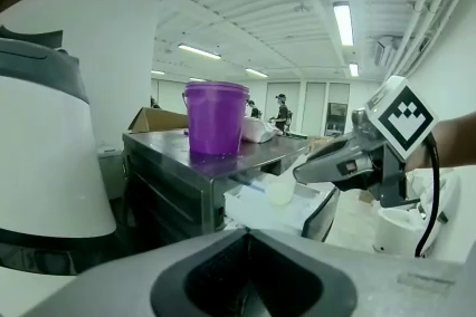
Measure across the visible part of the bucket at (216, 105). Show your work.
Actual span ~ 12.8 cm
Opposite edges: (189, 117), (243, 117)
Apparent span = 243 - 189 = 54 px
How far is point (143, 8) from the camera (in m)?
1.18
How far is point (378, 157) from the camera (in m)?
0.17
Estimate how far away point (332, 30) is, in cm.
220.2
